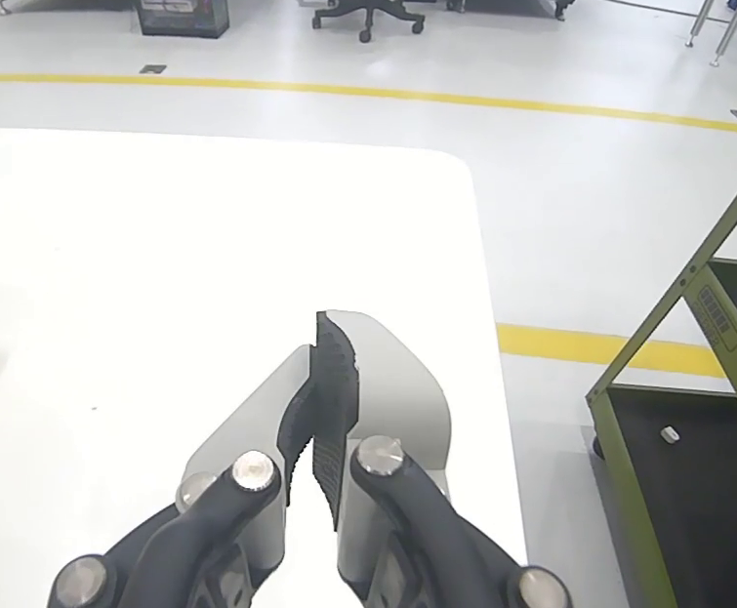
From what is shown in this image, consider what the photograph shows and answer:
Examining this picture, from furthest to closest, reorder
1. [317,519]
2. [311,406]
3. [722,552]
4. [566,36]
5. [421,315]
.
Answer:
[566,36]
[722,552]
[421,315]
[317,519]
[311,406]

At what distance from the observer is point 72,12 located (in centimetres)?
264.5

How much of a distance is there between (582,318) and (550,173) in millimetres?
687

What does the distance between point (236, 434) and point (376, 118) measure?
1.980m

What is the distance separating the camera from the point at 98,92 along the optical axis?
197.3 centimetres

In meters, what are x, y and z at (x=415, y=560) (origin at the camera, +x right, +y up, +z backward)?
(0.007, -0.042, -0.073)

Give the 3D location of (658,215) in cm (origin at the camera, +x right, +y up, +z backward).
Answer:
(93.8, 28.8, -160.9)

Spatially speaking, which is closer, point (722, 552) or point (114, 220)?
point (114, 220)

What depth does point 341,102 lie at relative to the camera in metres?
1.995

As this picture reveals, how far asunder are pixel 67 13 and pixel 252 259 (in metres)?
3.236

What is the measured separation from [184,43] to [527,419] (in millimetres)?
2415

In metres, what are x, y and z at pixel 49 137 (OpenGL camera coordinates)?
(-0.366, 0.192, -0.509)

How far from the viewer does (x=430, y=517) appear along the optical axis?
76 mm

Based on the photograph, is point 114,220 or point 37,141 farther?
point 37,141

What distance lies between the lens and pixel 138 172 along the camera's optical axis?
471 mm

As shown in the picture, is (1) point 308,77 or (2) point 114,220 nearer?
(2) point 114,220

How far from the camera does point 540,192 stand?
1.644 meters

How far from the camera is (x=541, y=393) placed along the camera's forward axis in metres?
1.078

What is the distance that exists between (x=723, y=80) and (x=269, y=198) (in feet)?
9.519

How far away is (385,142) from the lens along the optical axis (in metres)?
1.796

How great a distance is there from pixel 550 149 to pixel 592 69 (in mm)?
861

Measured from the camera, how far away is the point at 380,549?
0.084 m

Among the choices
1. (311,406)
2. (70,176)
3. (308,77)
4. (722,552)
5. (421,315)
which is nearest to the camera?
(311,406)
